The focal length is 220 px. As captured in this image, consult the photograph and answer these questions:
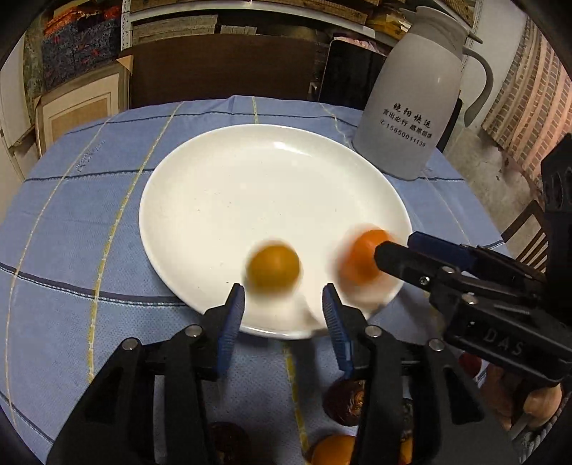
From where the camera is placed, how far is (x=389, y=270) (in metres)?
0.117

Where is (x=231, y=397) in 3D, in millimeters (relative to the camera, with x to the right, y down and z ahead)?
(-34, 107, 114)

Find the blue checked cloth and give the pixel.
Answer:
[72,229]

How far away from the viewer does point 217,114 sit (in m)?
0.338

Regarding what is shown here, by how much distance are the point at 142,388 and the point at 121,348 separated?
0.019 m

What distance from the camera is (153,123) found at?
0.986ft

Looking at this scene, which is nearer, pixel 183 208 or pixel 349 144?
pixel 183 208

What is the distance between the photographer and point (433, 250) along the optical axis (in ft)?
0.460

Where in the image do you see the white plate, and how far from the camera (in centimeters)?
(250, 186), 22.6 centimeters

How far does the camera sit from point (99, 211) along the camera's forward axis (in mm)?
179

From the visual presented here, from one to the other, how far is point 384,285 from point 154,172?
222 mm

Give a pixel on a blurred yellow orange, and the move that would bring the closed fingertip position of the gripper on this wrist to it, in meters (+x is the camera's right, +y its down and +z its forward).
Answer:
[273,267], offset (-0.006, -0.015, 0.004)

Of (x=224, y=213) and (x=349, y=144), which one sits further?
(x=349, y=144)

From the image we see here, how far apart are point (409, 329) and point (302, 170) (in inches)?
8.34

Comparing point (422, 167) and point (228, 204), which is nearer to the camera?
point (228, 204)

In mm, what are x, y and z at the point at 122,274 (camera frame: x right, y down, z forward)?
(-136, 33, 148)

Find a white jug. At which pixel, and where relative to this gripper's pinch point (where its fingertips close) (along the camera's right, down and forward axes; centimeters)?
(414, 104), offset (18.2, -21.6, 9.2)

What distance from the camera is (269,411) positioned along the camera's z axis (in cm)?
11.2

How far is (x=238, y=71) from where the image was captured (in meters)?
0.736

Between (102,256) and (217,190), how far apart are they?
0.135 metres

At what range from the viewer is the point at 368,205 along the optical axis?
0.234 m
